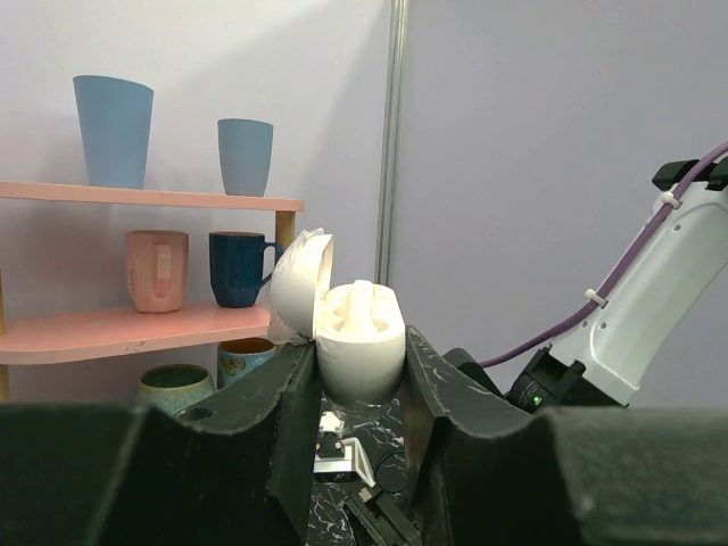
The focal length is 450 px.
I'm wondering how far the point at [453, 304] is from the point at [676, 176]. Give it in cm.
Around 65.3cm, point to point.
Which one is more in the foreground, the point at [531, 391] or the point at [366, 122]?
Closer: the point at [531, 391]
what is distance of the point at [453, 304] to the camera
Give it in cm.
I'd estimate 99.3cm.
